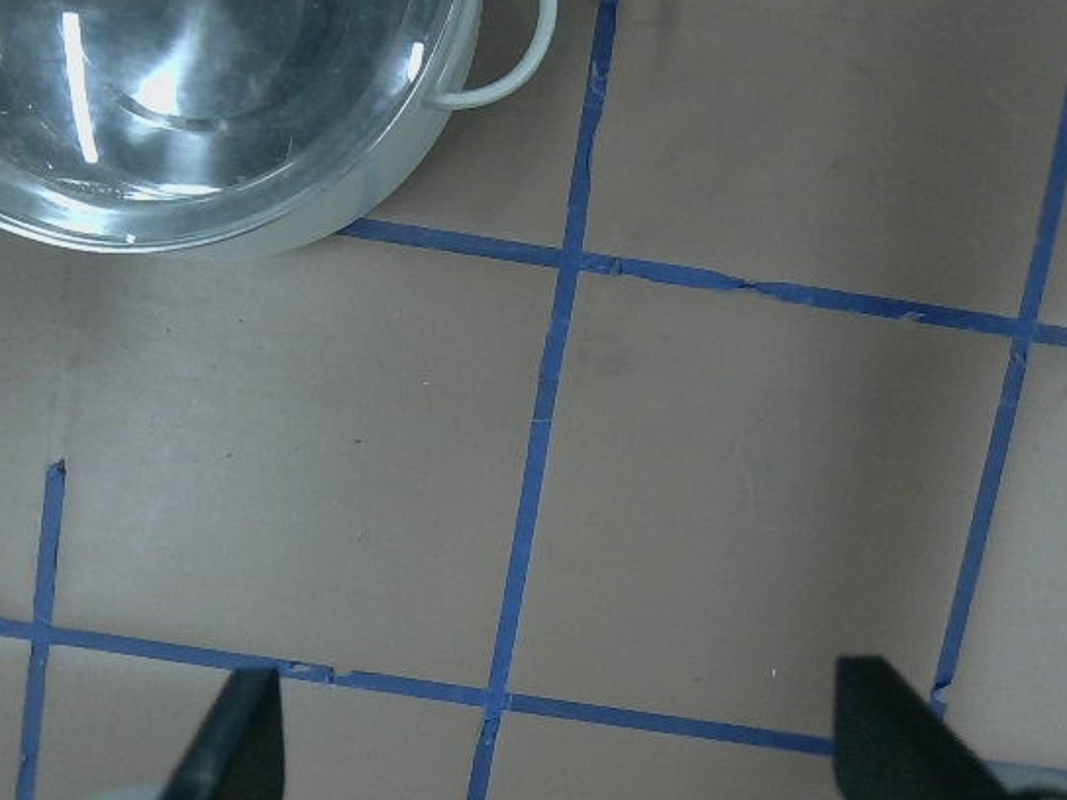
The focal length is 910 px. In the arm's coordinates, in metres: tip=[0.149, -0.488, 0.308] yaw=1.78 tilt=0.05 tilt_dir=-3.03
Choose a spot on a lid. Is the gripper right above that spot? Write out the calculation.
Lid: at (30, 30)
Going straight down, the gripper lands at: (507, 430)
Error right in the picture ≈ -0.194 m
Error up in the picture ≈ 0.182 m
Picture right, in the arm's axes = (cos(yaw), sin(yaw)) = (cos(1.78), sin(1.78)) = (-0.208, 0.978)
Picture up, in the arm's axes = (-sin(yaw), cos(yaw)) = (-0.978, -0.208)
Move = error right · picture right + error up · picture up = -0.194 · (-0.208, 0.978) + 0.182 · (-0.978, -0.208) = (-0.138, -0.228) m
New position = tip + move = (0.149, -0.488) + (-0.138, -0.228) = (0.011, -0.716) m
Length of the move = √((-0.138)² + (-0.228)²) = 0.267 m
Lined up (within 0.02 m)? 0.267 ≥ 0.02, so no
